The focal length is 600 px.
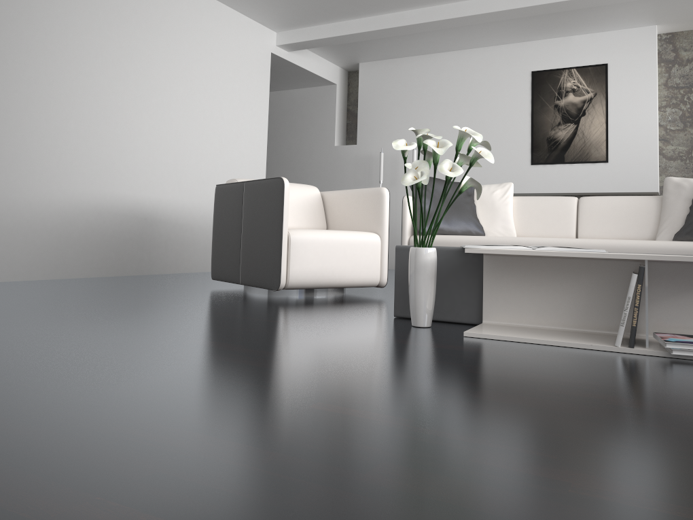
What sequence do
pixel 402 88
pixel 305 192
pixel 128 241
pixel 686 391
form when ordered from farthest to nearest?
pixel 402 88, pixel 128 241, pixel 305 192, pixel 686 391

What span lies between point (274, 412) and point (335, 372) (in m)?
0.38

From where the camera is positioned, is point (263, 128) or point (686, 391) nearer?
point (686, 391)

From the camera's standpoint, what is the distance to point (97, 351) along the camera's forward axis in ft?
5.66

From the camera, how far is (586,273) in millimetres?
2268

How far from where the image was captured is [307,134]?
24.7ft

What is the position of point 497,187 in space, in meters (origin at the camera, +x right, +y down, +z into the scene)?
(1.16, -0.55, 4.56)

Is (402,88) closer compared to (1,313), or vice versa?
(1,313)

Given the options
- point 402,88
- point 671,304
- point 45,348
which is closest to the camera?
point 45,348

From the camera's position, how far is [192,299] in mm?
3135

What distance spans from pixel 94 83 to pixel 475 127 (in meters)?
3.96

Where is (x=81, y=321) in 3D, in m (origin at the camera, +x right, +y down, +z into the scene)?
(-0.99, 0.22, 2.27)

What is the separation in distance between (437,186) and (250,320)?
2356 mm

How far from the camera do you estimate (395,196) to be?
6948 mm

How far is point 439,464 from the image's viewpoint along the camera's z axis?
95 centimetres

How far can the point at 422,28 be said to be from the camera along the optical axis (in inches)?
216

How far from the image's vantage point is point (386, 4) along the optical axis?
5.27 meters

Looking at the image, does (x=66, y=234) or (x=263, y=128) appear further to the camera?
(x=263, y=128)

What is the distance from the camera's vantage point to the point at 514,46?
6.24 m

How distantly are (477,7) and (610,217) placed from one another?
225 cm

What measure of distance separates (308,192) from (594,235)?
203 centimetres

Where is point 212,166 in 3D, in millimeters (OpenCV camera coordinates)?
(-1220, -855, 5403)

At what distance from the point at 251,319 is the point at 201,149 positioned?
126 inches
